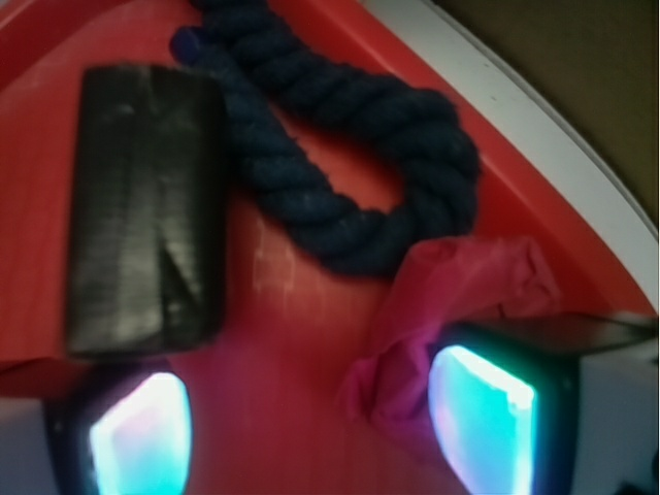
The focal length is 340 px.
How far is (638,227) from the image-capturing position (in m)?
0.110

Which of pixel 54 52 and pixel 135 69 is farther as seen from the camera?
pixel 54 52

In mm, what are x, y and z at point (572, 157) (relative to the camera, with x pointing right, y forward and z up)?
(91, 113, 34)

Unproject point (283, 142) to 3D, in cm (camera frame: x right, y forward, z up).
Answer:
(-0.8, 8.8, 2.8)

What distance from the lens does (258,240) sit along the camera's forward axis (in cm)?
9.4

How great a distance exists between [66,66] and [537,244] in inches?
5.71

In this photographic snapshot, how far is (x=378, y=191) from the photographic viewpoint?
0.096 metres

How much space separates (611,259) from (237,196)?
10.1 cm

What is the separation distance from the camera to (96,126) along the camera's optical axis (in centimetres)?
6.3

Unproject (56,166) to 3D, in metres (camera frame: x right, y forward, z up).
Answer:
(-0.074, 0.093, 0.025)

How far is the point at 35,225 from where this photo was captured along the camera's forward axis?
0.090 meters

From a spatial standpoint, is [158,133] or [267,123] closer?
[158,133]

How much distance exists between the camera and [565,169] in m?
0.112

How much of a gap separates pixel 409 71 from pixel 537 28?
0.057 m

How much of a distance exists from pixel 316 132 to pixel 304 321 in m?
0.053

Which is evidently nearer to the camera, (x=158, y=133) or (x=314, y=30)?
(x=158, y=133)

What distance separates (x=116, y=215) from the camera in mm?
61

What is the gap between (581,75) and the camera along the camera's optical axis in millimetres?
101

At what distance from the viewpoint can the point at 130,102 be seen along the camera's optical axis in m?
0.065

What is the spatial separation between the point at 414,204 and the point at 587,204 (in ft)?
0.241
